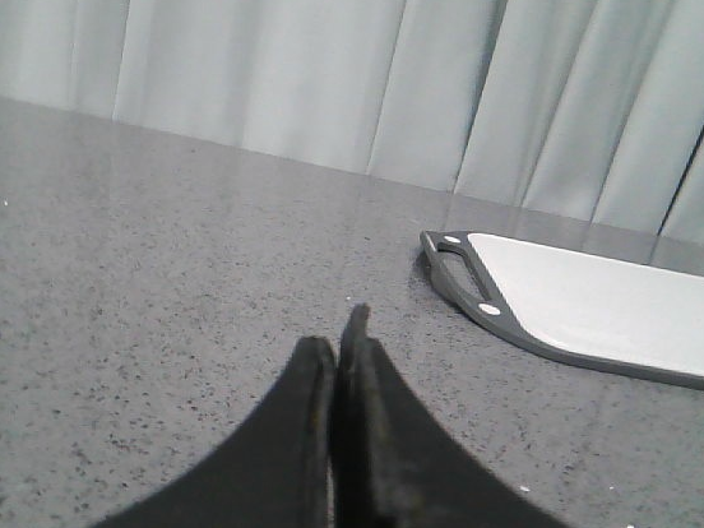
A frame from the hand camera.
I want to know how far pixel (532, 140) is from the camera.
75.9 centimeters
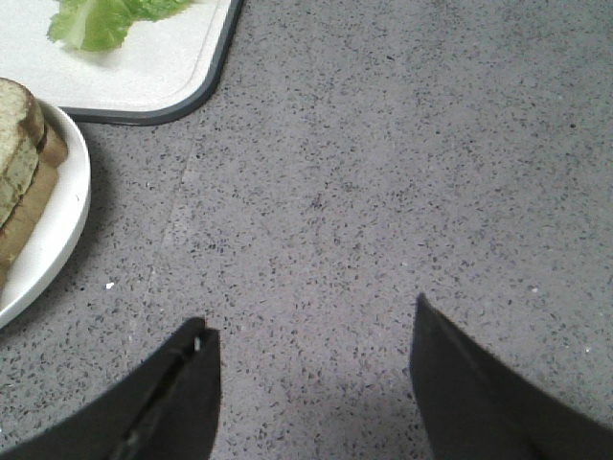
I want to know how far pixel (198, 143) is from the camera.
30.1 centimeters
